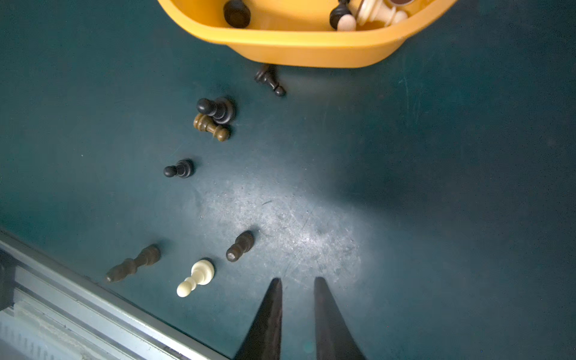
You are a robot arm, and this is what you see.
Query: Using the camera on the wrist, should the hand be nudged up or down to point right at the metal rail at (78, 308)?
Options: up | down
Result: down
Query: Would the tool's pointing direction hit within 4.5 cm of the black pawn at (179, 169)?
Options: No | Yes
Result: No
Query: Robot, is the cream pawn at (196, 277) under 30 cm from your finger tips?
Options: Yes | No
Result: Yes
Query: What lateral offset separates the metal rail at (78, 308) from the gripper's fingertips?
Options: 25.3 cm to the left | 25.3 cm to the right
Result: 25.3 cm to the left
